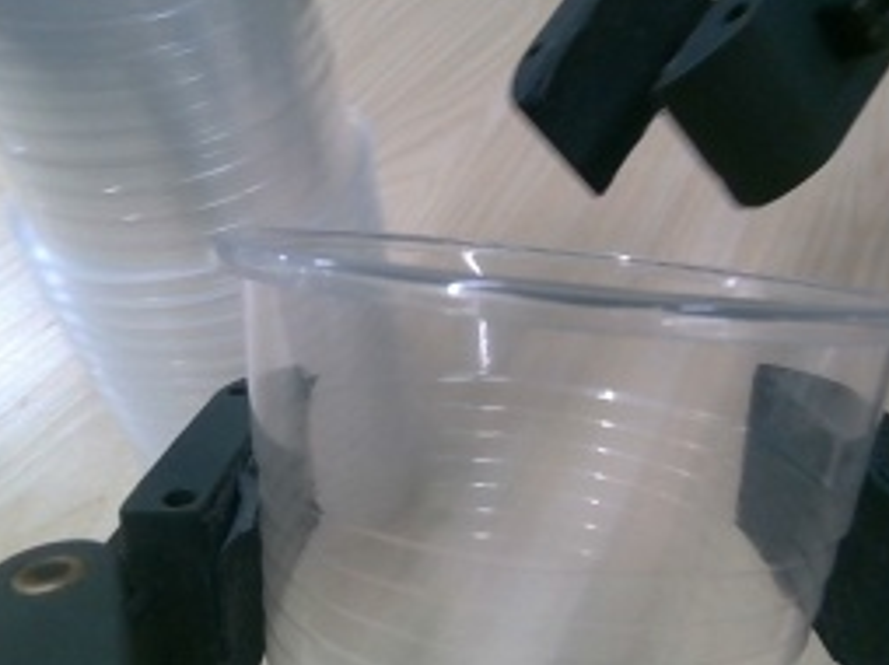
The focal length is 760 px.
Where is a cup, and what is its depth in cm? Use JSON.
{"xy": [530, 411], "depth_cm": 5.9}
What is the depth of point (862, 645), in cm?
7.8
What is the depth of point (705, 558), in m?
0.065
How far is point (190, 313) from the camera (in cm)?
13.5
